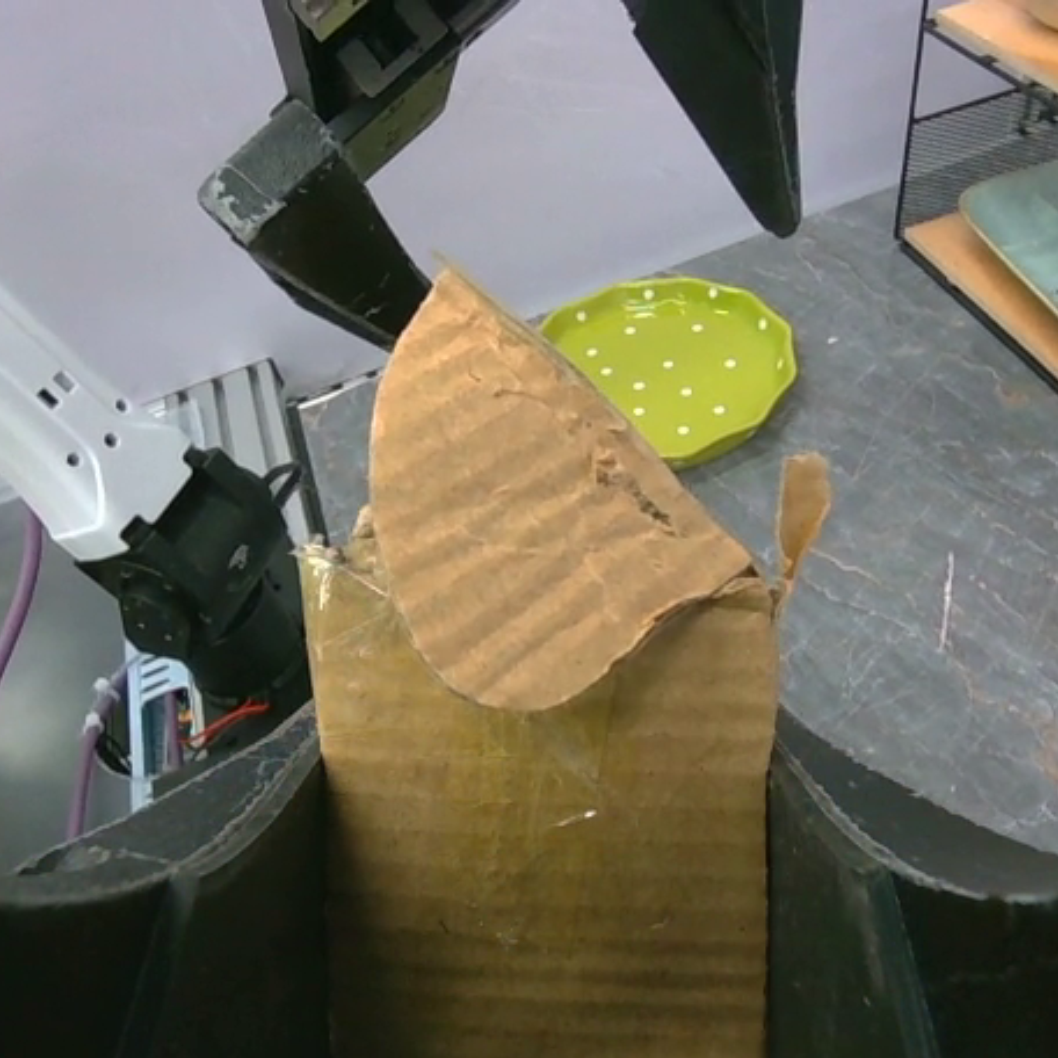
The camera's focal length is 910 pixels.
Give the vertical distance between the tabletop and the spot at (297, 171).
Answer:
35.7 cm
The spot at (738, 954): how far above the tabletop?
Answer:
30.9 cm
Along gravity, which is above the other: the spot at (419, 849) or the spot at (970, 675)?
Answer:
the spot at (419, 849)
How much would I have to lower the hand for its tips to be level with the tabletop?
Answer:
29.0 cm
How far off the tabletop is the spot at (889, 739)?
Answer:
0.0 cm
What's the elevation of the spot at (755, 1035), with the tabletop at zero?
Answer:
30.2 cm
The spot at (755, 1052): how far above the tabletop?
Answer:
30.0 cm
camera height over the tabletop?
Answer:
41.5 cm
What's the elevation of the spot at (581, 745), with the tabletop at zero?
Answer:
33.2 cm
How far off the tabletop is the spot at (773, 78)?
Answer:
32.2 cm
